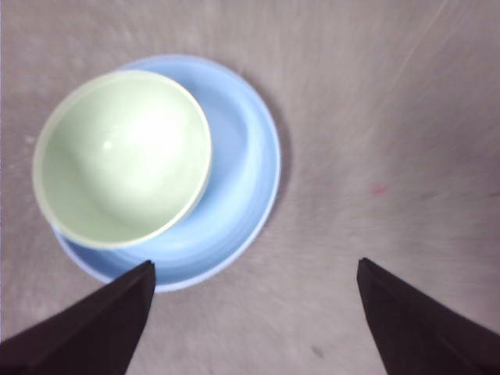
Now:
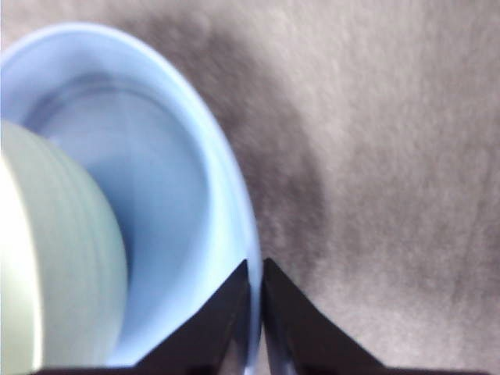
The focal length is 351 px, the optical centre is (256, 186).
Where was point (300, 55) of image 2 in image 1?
[286, 85]
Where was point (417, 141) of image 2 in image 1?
[333, 123]
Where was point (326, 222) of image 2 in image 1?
[295, 154]
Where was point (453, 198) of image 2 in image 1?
[345, 144]
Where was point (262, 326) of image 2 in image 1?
on the gripper
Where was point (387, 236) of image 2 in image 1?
[320, 159]
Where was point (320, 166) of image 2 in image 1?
[293, 131]
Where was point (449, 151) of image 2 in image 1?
[344, 127]
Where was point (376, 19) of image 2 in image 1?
[318, 77]
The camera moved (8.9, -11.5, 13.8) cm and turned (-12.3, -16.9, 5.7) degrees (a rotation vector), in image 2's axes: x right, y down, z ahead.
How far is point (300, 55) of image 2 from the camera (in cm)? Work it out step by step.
In image 1: (286, 85)
Lens distortion: small
Corrected for the turn = (286, 85) rotated by (12.3, 16.9, -5.7) degrees = (389, -24)
Shift in x = 389 - 300 = 89 px
Pixels from centre = 389 - 256 = 133 px
Depth = (focal length × move right - pixels from centre × move ahead) / shift = (351 × 8.9 - 133 × 13.8) / 89 = (3123.9 - 1835.4) / 89 = 1288.5 / 89 = 14.5 cm
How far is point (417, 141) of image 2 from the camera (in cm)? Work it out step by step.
In image 1: (333, 123)
Lens distortion: small
Corrected for the turn = (333, 123) rotated by (12.3, 16.9, -5.7) degrees = (451, 12)
Shift in y = 12 - 141 = -129 px
Pixels from centre = 12 - 186 = -174 px
Depth = (focal length × move down - pixels from centre × move ahead) / shift = (351 × (-11.5) - (-174) × 13.8) / (-129) = (-4036.5 - (-2401.2)) / (-129) = -1635.3 / (-129) = 12.7 cm
